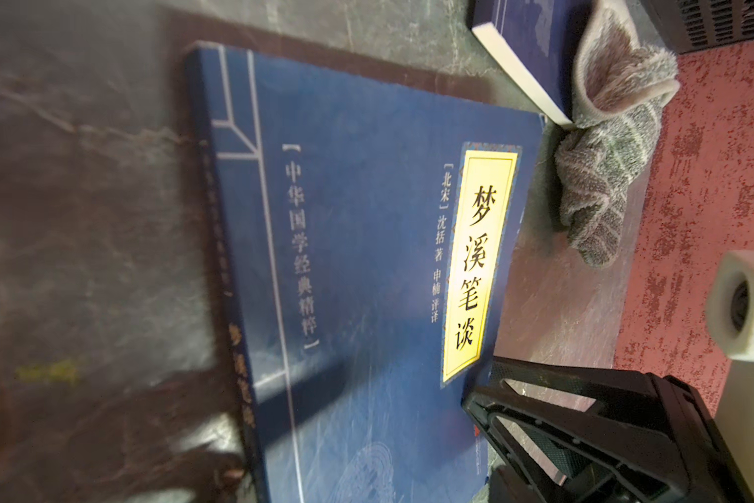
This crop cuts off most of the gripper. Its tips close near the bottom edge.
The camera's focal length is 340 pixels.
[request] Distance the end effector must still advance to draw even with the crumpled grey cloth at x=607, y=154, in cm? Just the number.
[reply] 16.2
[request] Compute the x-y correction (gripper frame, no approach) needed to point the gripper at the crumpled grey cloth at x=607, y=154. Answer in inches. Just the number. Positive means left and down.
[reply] -5.8, -2.6
